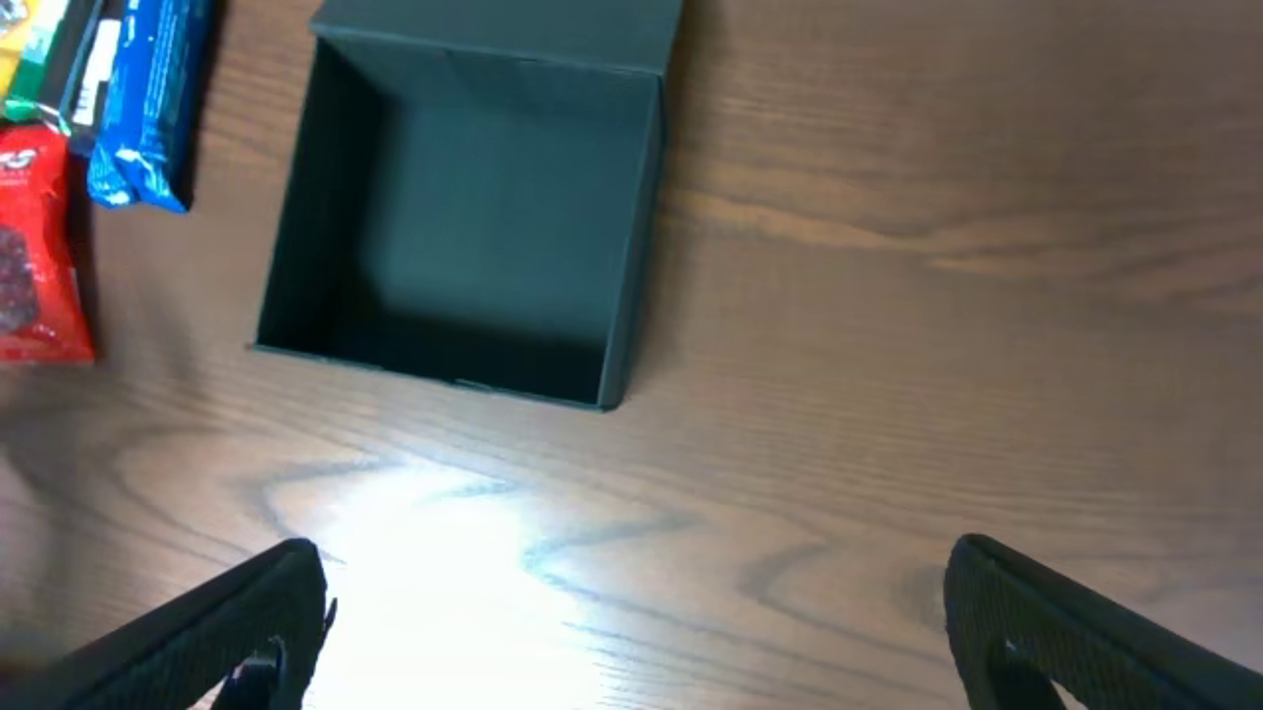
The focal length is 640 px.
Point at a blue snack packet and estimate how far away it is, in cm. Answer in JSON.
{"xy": [143, 139], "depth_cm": 40.9}
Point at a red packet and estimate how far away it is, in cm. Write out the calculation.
Position in the image: (42, 316)
Edge pixels: (47, 131), (47, 361)
Apparent size = 361 - 131 = 230 px
Real size: about 15.6 cm
Depth = focal length * real size / apparent size = 640 * 15.6 / 230 = 43.4 cm
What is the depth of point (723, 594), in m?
0.39
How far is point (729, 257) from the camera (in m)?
0.40
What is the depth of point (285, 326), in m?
0.37
